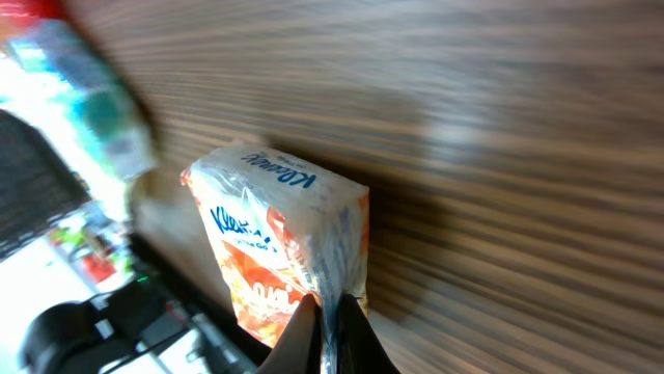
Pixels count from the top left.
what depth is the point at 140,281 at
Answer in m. 0.423 metres
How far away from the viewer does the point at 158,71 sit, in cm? 13.5 centimetres
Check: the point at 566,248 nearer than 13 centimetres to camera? yes
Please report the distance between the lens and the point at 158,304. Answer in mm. 409 millimetres
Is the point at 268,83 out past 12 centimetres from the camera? no
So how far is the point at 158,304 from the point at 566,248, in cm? 45.2 centimetres
